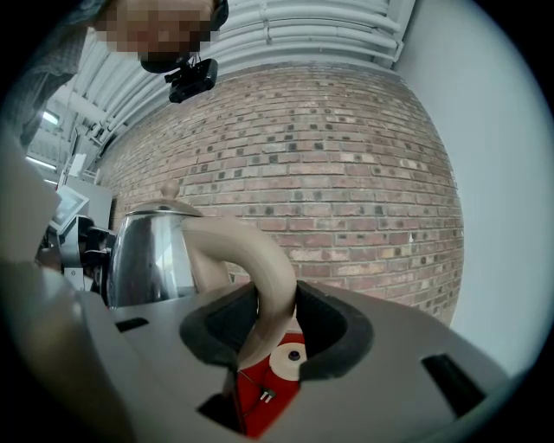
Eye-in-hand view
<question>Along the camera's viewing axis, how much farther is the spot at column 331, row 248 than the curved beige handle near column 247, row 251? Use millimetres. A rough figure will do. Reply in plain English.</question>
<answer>The spot at column 331, row 248 is 382 millimetres farther back.</answer>
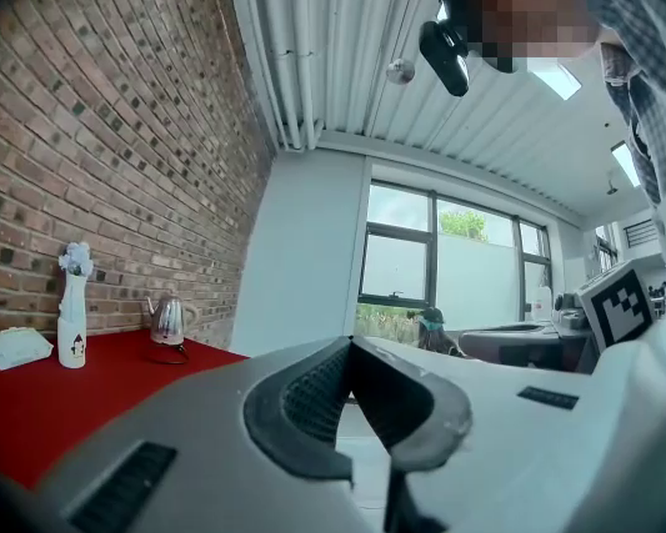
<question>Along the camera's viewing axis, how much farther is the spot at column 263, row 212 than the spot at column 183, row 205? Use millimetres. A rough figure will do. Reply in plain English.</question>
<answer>The spot at column 263, row 212 is 1006 millimetres farther back.</answer>
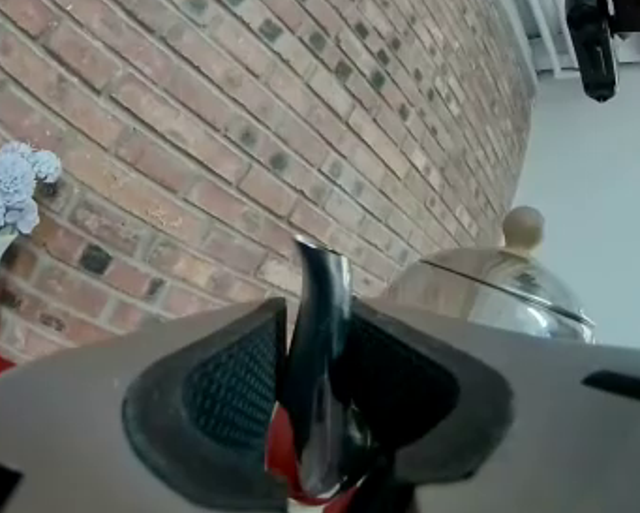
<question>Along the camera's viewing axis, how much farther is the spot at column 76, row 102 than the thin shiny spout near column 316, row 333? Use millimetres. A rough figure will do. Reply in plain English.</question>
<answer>The spot at column 76, row 102 is 156 millimetres farther back.</answer>
